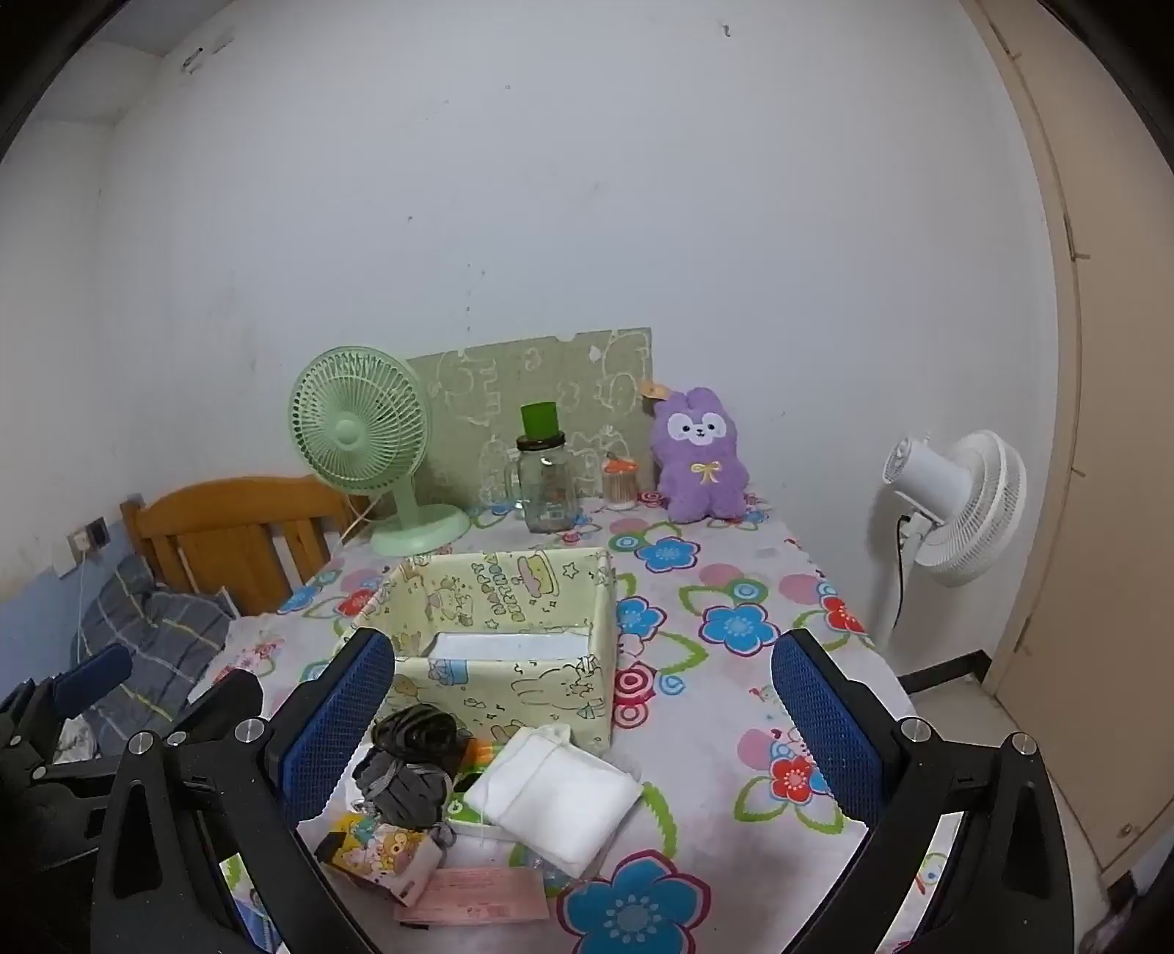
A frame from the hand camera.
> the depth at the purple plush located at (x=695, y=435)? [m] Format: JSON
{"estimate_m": 0.650}
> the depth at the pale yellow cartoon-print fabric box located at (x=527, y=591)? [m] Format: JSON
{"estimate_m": 0.405}
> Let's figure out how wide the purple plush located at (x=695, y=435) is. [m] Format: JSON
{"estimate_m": 0.118}
